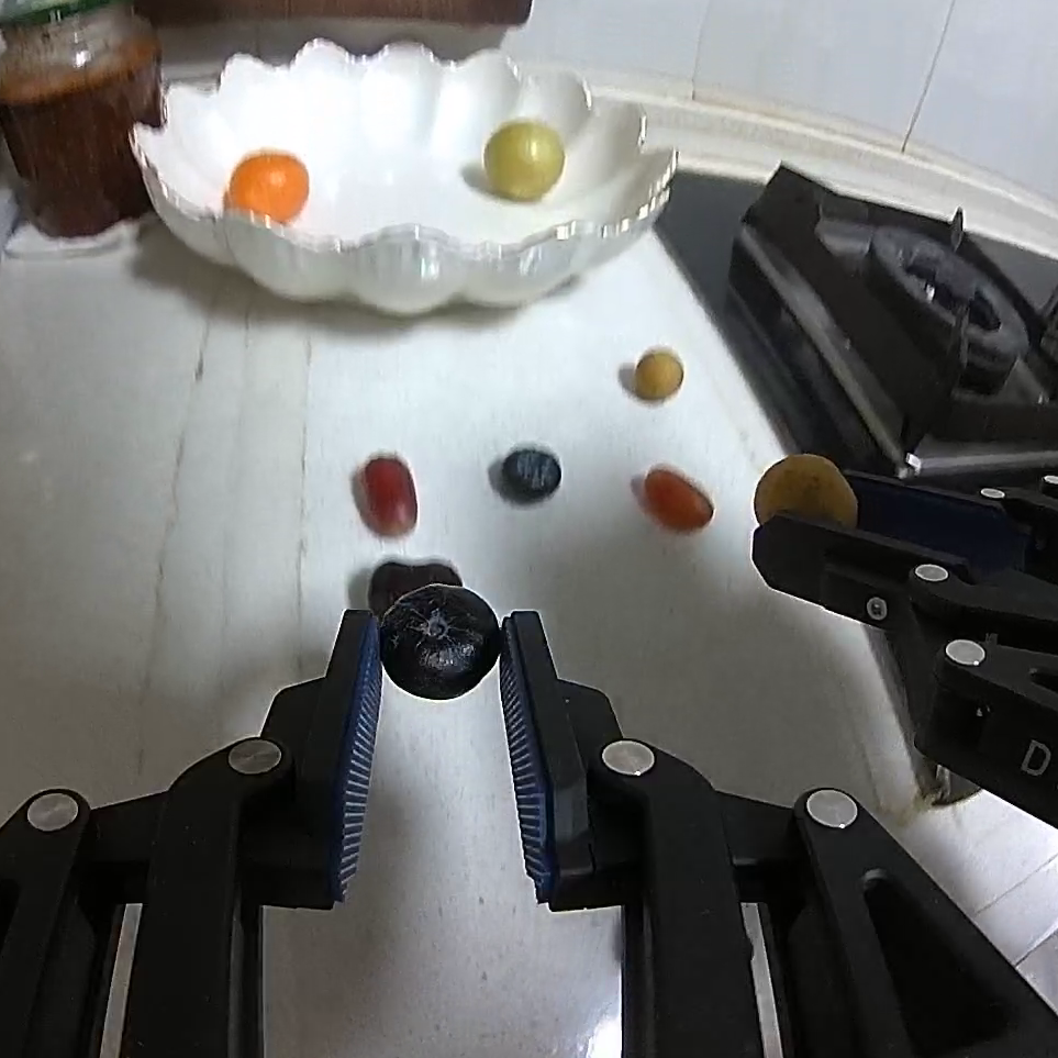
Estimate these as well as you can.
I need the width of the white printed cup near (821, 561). This image doesn't seem to have a white printed cup in it.
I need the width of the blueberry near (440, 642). 0.9 in
